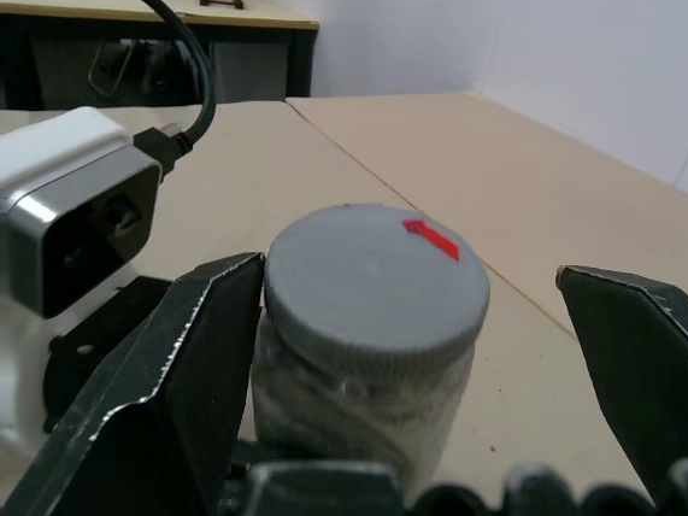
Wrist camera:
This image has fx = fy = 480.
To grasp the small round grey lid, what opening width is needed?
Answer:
1.8 inches
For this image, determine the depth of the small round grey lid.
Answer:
3.6 inches
